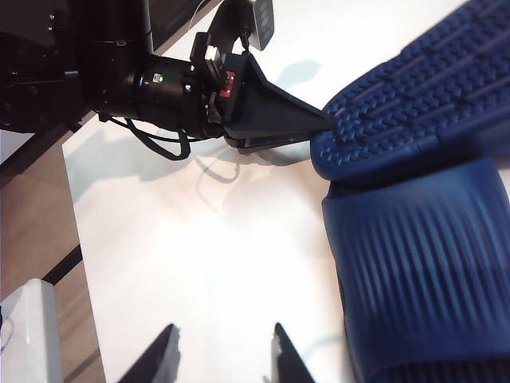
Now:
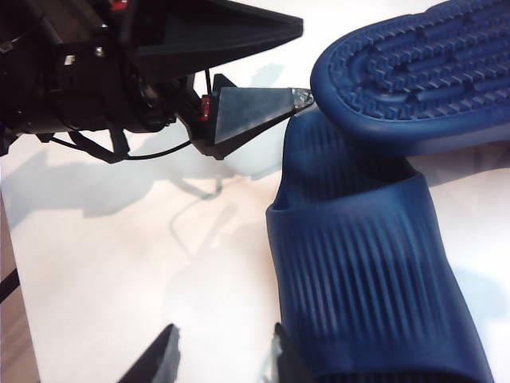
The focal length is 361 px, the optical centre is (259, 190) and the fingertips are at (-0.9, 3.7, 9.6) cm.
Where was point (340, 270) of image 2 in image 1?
[410, 256]
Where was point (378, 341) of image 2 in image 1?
[456, 328]
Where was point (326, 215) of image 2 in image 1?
[392, 200]
